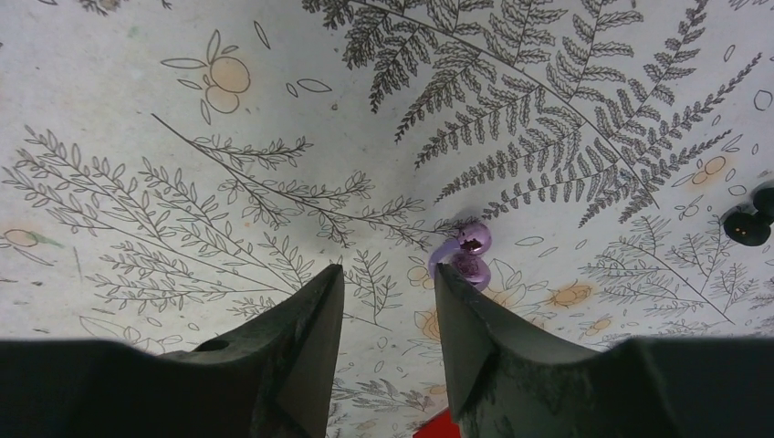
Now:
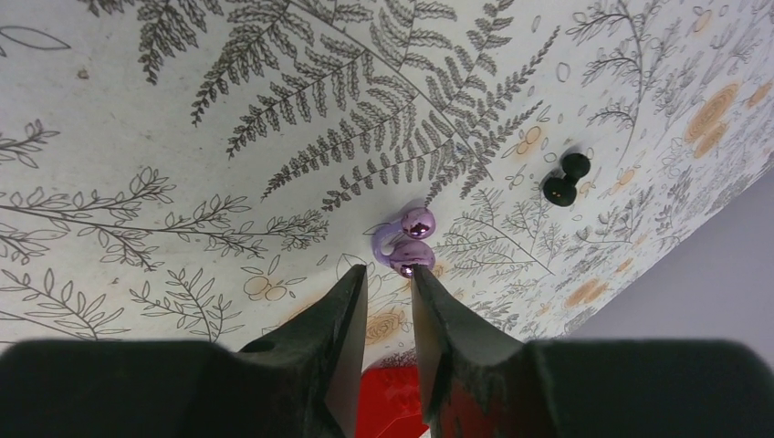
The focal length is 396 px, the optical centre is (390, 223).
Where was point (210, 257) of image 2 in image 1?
[387, 244]
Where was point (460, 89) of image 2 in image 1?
[630, 119]
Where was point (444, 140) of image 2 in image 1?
[607, 166]
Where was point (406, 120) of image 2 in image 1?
[570, 146]
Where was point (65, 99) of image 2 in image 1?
[321, 122]
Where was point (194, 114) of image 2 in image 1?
[397, 134]
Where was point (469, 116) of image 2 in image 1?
[638, 143]
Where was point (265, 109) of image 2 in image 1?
[449, 132]
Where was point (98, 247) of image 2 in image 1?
[317, 225]
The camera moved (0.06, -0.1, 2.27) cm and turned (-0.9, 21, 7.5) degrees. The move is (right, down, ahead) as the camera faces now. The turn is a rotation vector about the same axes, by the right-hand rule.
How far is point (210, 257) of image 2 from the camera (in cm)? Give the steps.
Same point in image 1: (387, 244)
Lens distortion: small
With the camera's turn undone = (387, 244) rotated by (0.9, -21, -7.5) degrees = (238, 249)
Disparity in x = 238 - 210 = 28 px
Pixels from centre = 238 - 390 = -152 px
Depth = (focal length * move right - pixels from centre * move ahead) / disparity = (396 * 0.06 - (-152) * 2.27) / 28 = (23.76 - (-345.04)) / 28 = 368.8 / 28 = 13.2 cm
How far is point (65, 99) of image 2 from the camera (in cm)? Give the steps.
Same point in image 1: (321, 122)
Lens distortion: small
With the camera's turn undone = (321, 122) rotated by (0.9, -21, -7.5) degrees = (137, 121)
Disparity in x = 137 - 65 = 72 px
Pixels from centre = 137 - 390 = -253 px
Depth = (focal length * move right - pixels from centre * move ahead) / disparity = (396 * 0.06 - (-253) * 2.27) / 72 = (23.76 - (-574.31)) / 72 = 598.07 / 72 = 8.3 cm
